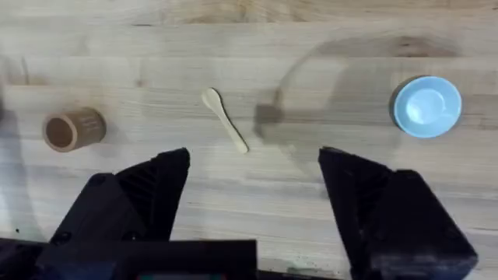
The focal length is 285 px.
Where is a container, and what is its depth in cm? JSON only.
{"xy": [73, 129], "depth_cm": 40.4}
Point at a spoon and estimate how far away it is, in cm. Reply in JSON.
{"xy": [224, 119], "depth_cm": 41.9}
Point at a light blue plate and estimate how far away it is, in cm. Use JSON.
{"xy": [425, 106], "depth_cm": 37.1}
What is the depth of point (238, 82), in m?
0.410
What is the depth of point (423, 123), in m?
0.375
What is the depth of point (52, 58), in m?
0.451
